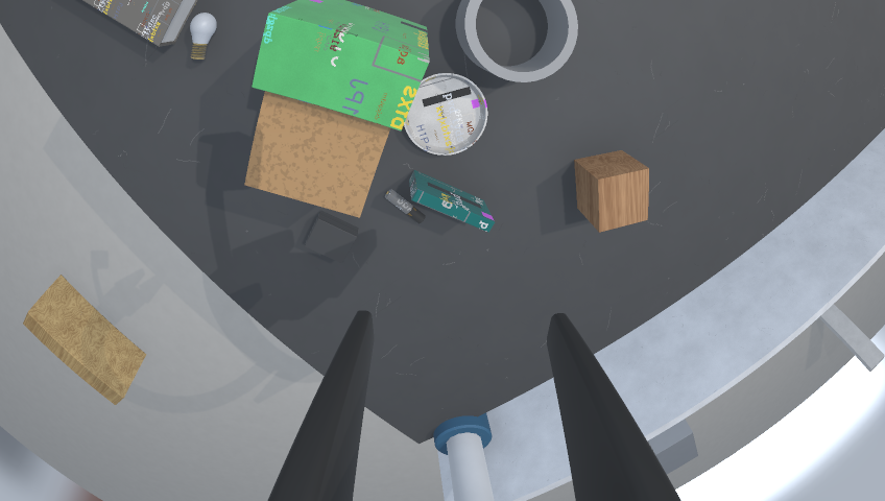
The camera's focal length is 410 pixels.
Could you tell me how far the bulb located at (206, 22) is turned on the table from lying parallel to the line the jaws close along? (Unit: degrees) 74 degrees
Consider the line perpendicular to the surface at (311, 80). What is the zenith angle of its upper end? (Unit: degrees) 11 degrees
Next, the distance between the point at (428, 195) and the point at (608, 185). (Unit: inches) 6 inches
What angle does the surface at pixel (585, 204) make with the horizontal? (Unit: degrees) 90 degrees
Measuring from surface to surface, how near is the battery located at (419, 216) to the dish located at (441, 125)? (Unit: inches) 2 inches
